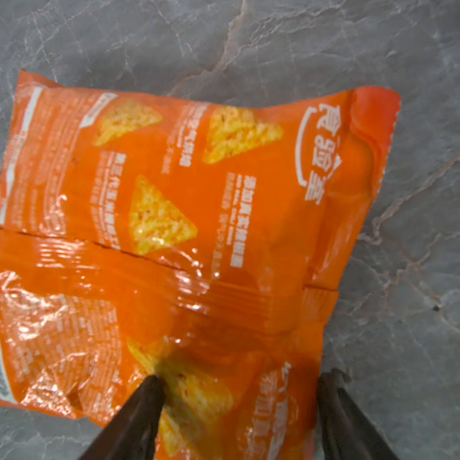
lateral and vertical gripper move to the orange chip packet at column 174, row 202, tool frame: Left by 1.7cm / up by 6.0cm.
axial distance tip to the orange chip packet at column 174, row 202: 1.2cm.
